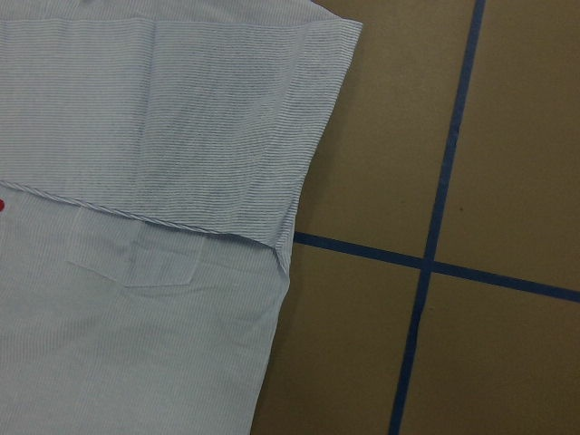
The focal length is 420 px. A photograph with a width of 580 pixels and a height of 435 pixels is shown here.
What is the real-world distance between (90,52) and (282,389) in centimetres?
34.9

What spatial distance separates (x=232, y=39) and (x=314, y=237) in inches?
7.79

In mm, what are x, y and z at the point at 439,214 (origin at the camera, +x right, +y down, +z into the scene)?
(136, -2, 383)

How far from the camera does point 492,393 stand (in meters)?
0.372

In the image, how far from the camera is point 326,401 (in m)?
0.366

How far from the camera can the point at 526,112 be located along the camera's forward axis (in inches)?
15.48

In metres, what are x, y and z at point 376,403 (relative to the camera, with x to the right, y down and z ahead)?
(0.075, 0.165, 0.367)

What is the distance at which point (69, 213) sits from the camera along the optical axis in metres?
0.364

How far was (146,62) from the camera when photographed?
1.252 ft

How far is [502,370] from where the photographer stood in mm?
374

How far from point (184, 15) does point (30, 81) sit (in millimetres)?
151

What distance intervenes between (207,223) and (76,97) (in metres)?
0.166

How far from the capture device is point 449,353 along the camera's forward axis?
1.224ft

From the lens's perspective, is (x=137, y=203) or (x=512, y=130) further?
(x=512, y=130)

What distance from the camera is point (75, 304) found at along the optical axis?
359mm

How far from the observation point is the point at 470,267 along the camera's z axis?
14.96 inches

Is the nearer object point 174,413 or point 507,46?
point 174,413

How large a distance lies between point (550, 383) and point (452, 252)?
146 mm

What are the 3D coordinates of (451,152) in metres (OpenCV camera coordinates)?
(0.149, -0.059, 0.388)

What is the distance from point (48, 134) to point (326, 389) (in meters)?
0.333
